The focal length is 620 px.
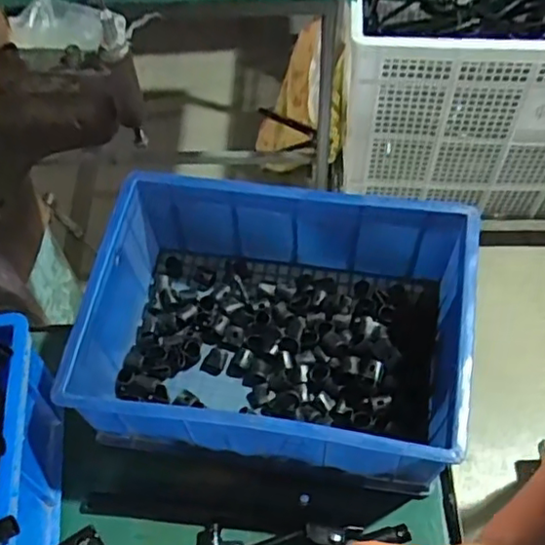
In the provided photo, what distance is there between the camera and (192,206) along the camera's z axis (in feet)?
2.629

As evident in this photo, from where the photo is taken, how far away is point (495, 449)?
1.481 metres

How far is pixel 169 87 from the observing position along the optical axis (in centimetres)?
237.2

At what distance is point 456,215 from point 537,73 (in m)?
0.756

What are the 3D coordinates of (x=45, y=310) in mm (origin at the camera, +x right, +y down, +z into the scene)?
(-456, 83, 1247)

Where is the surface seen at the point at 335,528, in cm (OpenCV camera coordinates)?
(6.8, 27.5, 62.5)

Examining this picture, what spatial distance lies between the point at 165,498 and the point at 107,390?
153 mm

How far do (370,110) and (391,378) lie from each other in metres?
0.948

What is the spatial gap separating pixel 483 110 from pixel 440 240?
0.804 metres

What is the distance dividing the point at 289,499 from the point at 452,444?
20.0 cm

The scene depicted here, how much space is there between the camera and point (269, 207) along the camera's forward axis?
30.53 inches

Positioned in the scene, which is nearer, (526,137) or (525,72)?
(525,72)

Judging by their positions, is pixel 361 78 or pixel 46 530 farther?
pixel 361 78

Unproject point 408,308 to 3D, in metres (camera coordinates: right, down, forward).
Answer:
(0.175, 0.051, 0.801)

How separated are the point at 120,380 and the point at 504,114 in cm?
109.0

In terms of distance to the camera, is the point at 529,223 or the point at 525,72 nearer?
the point at 525,72

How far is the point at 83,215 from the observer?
2196 millimetres

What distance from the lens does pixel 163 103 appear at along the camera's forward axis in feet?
7.967

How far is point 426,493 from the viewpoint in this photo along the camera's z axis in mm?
664

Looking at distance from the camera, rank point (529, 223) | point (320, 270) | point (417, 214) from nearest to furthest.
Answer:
point (417, 214) → point (320, 270) → point (529, 223)

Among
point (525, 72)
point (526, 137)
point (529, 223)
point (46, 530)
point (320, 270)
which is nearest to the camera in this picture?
point (46, 530)

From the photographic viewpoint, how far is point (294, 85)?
1.854 metres

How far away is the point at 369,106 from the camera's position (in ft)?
4.945
